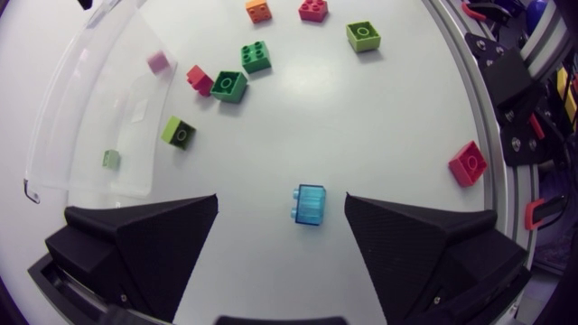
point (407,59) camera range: 0.19 metres
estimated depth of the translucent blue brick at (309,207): 0.15 metres
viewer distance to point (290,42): 0.24 metres
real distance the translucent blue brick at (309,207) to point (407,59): 0.20 metres
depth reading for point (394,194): 0.16 metres
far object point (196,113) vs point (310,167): point (196,113)
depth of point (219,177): 0.21 metres
